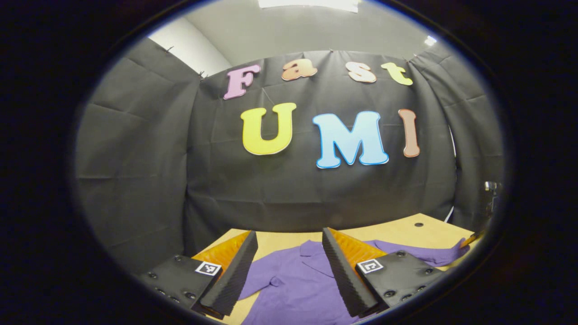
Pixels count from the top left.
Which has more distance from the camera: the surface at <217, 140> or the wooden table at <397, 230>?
The farther one is the surface at <217, 140>.
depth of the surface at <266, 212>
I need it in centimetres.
Somewhere near 74.9cm.
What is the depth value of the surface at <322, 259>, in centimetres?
That's 39.4cm.
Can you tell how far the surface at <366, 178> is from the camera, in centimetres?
The camera is 65.8cm from the surface at <366, 178>.
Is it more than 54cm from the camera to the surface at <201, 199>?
Yes.
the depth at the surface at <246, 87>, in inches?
Its depth is about 37.0in.
